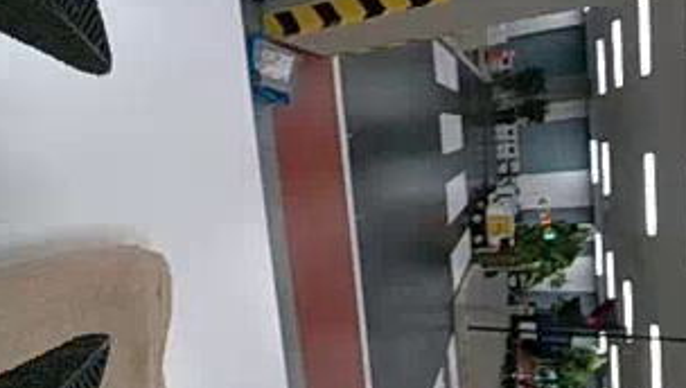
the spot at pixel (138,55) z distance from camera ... 35.3cm
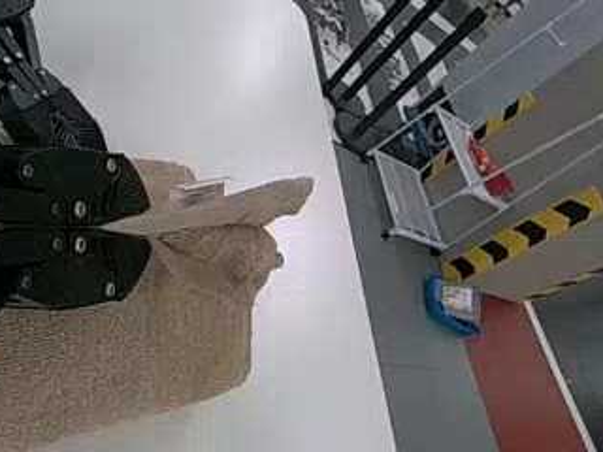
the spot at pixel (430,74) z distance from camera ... 397.7cm
